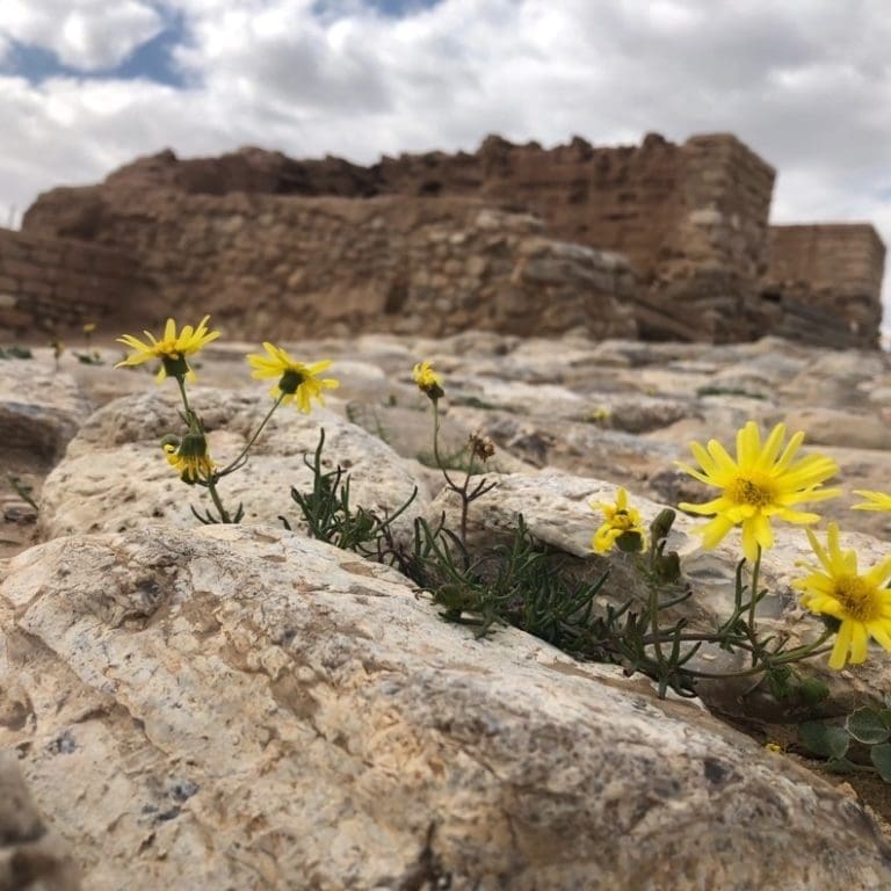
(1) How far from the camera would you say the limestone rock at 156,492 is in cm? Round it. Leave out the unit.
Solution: 43
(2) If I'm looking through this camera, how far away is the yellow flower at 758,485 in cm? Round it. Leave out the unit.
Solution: 31
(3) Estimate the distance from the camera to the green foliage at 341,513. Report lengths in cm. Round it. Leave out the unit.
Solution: 41
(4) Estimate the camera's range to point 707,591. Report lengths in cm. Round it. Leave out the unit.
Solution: 37
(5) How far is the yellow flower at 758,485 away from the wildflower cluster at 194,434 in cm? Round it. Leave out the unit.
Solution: 15
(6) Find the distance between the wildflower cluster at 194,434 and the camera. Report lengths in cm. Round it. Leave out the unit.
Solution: 37
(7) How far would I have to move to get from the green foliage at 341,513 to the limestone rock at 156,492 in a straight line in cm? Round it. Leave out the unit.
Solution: 6
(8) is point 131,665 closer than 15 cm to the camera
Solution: nope
